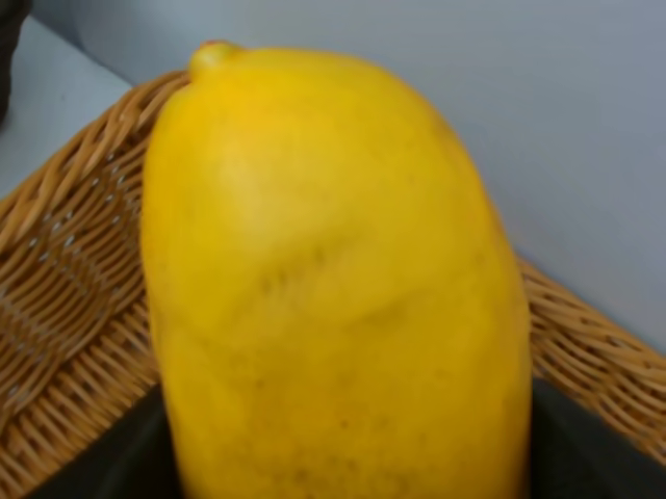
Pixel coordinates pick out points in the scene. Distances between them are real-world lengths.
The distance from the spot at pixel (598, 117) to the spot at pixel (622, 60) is 1.9 centimetres.
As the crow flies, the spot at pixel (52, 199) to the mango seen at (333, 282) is 14.4 centimetres.
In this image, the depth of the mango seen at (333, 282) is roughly 7.3 centimetres.
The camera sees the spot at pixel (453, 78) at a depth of 19.4 centimetres.
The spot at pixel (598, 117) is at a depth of 17.6 centimetres.
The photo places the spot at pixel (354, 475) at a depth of 7.8 centimetres.
